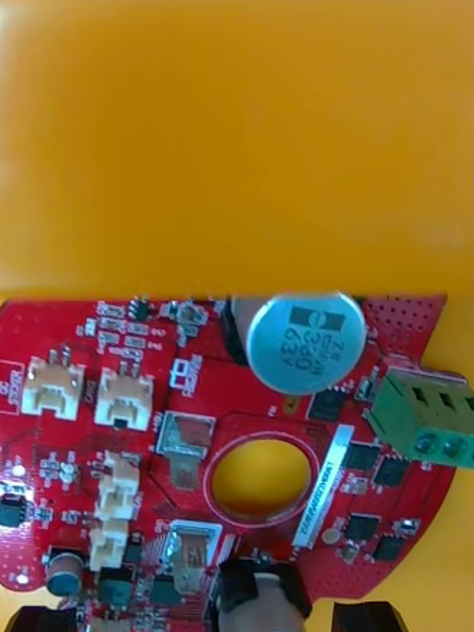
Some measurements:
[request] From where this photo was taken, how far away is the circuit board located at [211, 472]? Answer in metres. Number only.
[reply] 0.098
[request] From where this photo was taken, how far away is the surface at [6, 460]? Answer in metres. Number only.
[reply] 0.091
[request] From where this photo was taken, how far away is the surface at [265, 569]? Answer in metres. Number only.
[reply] 0.108
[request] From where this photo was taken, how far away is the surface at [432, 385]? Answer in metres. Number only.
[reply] 0.094
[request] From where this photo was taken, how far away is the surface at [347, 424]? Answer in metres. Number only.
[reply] 0.099
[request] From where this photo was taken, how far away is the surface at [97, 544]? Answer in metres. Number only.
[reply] 0.091
